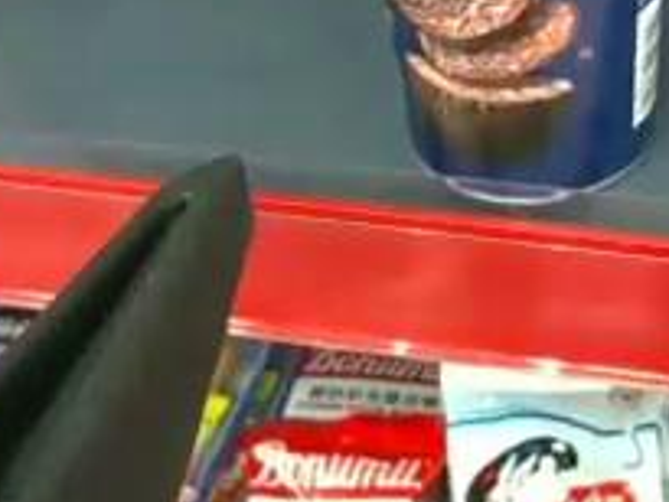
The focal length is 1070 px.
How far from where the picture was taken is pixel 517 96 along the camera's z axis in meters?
0.237

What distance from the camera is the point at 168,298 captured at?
106 mm

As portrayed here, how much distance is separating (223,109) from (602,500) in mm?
411

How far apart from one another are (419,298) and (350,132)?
4.9 centimetres

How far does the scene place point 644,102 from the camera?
25.3 cm

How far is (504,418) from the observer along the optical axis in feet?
2.166

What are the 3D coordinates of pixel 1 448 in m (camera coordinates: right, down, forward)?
(-0.025, 0.015, 0.091)

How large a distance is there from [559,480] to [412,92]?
16.94 inches

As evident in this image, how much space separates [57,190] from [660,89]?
0.527 feet

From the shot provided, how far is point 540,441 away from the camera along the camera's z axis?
2.126 feet

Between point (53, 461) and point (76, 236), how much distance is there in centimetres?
22.5

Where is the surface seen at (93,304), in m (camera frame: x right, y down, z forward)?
(-0.021, 0.005, 0.103)

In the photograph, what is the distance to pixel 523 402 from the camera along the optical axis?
661 millimetres

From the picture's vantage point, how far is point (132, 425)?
3.86 inches

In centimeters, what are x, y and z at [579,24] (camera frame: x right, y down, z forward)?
(5.2, -4.8, 22.5)

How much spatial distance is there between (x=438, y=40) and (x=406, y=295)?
0.231 feet

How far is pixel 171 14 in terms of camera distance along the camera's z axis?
0.351 metres

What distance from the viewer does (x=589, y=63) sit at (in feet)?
0.761
